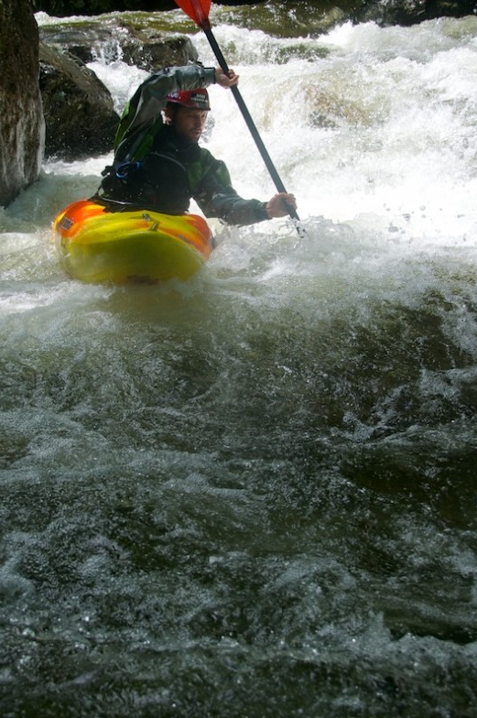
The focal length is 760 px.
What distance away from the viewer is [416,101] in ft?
22.1

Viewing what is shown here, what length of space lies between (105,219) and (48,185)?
8.13ft

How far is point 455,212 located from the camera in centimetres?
521

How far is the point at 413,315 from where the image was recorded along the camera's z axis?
3.65m

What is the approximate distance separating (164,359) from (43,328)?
663mm

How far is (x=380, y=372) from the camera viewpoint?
314cm

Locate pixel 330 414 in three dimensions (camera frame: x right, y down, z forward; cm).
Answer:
(34, 21, 282)

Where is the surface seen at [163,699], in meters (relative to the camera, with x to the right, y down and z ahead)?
(-0.15, 0.67, 1.48)

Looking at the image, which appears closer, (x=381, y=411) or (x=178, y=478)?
(x=178, y=478)

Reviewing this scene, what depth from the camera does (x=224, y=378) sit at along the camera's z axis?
308cm

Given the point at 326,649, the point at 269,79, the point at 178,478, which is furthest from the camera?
the point at 269,79

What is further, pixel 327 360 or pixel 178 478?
pixel 327 360

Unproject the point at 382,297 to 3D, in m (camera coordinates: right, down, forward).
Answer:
(0.72, -0.31, 3.85)

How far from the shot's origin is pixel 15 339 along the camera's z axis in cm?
335

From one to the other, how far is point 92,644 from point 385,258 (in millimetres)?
3201

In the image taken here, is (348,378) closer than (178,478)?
No

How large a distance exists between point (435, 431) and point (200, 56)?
717 cm

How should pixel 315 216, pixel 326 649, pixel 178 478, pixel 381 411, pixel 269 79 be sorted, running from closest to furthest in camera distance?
pixel 326 649
pixel 178 478
pixel 381 411
pixel 315 216
pixel 269 79

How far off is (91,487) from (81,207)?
2.49 m

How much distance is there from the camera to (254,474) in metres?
2.37

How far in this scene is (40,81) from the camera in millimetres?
6725

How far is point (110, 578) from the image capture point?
185 cm

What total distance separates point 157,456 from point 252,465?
1.02 feet
